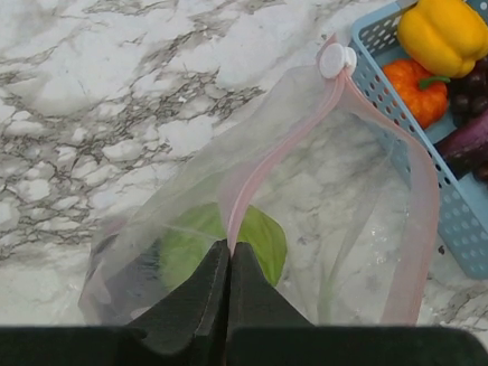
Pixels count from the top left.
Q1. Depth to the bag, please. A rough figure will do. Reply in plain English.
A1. From the viewpoint of this photo, the bag is 466 millimetres away.

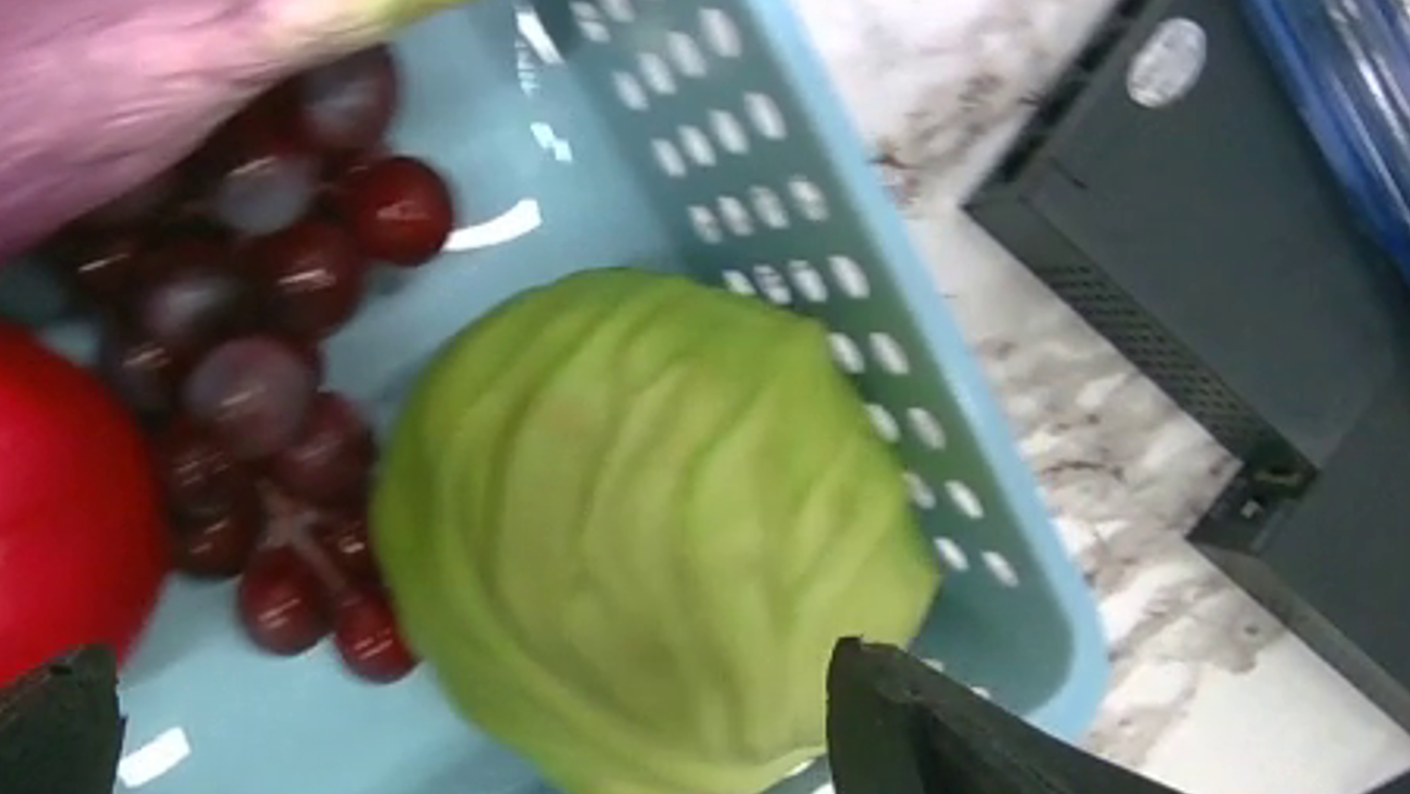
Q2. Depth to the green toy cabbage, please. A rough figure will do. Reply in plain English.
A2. From the viewpoint of this photo, the green toy cabbage is 176 millimetres away.

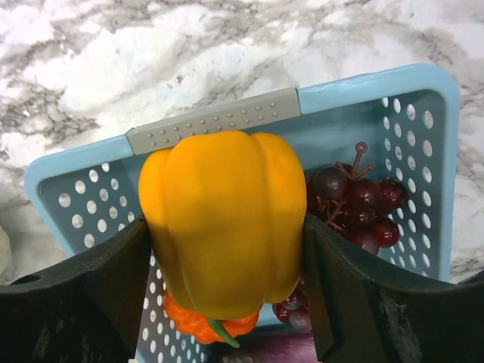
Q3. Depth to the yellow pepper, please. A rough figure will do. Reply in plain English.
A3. From the viewpoint of this photo, the yellow pepper is 114 millimetres away.

